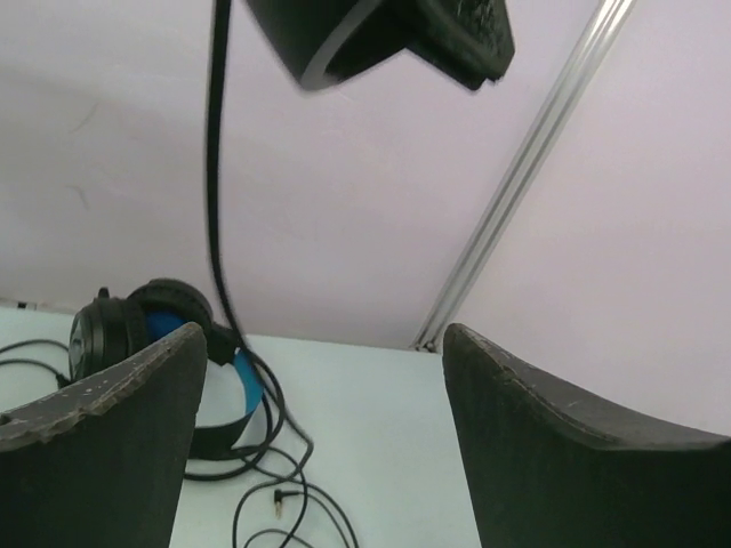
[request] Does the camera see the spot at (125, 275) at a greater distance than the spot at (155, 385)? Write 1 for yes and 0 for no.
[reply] 1
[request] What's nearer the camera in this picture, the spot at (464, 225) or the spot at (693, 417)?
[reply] The spot at (693, 417)
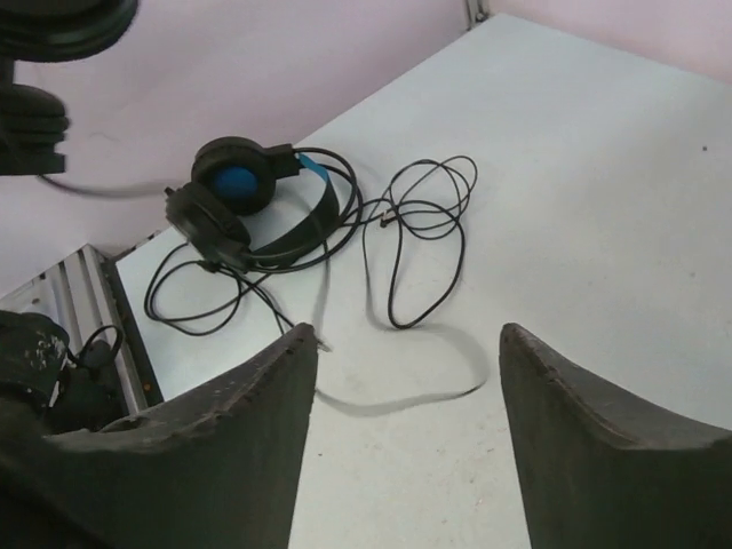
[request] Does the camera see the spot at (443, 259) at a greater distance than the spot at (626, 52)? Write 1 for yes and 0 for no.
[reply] 0
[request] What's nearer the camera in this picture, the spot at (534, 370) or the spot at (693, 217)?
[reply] The spot at (534, 370)
